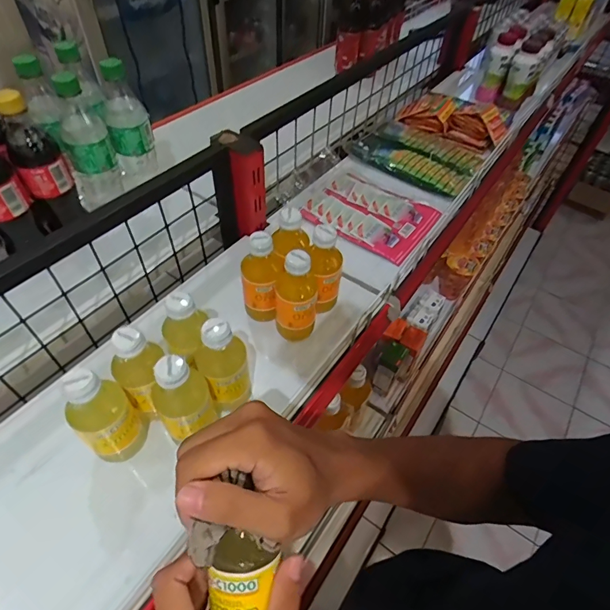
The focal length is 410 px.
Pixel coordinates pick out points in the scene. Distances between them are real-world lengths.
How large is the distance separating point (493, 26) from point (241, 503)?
1.325m

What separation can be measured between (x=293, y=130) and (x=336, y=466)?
1.774ft

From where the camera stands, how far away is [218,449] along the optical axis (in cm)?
24.7

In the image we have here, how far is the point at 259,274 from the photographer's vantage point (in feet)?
1.600

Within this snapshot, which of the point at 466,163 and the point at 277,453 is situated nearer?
the point at 277,453

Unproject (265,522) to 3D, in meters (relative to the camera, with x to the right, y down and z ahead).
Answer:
(-0.023, 0.125, 0.234)

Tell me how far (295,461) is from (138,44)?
1.799 m

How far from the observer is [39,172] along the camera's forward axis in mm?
515

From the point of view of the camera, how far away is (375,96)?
83.0cm

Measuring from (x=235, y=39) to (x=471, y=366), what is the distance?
1.861 meters

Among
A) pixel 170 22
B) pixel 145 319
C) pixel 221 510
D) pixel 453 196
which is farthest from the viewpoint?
pixel 170 22

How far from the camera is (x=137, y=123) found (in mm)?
596

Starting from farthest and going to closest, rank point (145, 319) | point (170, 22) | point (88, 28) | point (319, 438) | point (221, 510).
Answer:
point (170, 22) → point (88, 28) → point (145, 319) → point (319, 438) → point (221, 510)

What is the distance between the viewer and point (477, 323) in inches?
68.78

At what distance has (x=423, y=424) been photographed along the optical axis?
4.910ft

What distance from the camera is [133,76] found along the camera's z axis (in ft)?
5.394

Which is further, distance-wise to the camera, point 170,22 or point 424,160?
point 170,22

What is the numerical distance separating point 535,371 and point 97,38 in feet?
6.926

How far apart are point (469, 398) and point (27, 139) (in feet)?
5.297

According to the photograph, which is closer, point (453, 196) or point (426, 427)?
point (453, 196)

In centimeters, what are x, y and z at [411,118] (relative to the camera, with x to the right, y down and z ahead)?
(22.8, -40.0, 87.6)

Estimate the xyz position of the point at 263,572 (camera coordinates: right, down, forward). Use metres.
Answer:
(-0.027, 0.173, 0.264)

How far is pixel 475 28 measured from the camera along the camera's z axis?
1.107 m
